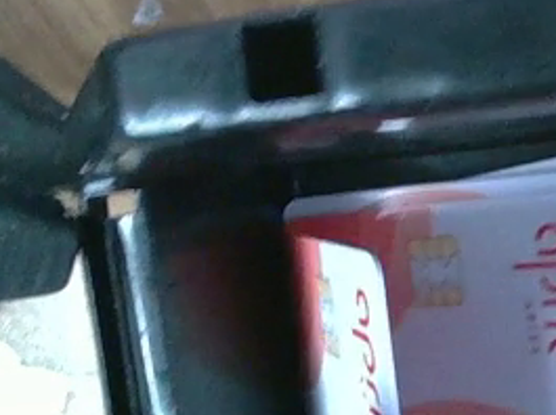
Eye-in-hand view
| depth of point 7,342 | 0.179 metres. |
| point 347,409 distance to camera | 0.115 metres. |
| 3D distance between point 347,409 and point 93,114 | 0.060 metres. |
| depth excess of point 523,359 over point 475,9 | 0.054 metres. |
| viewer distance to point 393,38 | 0.063 metres. |
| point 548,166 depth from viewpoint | 0.116 metres. |
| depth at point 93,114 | 0.074 metres. |
